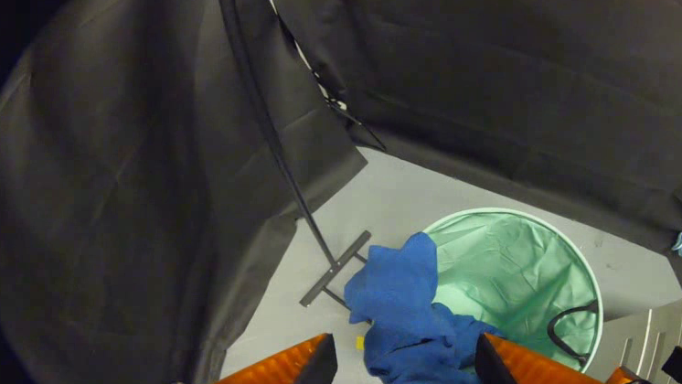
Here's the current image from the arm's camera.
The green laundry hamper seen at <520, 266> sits 52.7 cm from the camera.
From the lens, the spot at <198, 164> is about 67.3 cm away.
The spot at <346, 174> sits 107.1 cm from the camera.
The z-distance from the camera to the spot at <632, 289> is 64.8 cm.
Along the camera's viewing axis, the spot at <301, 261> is 85.9 cm out.
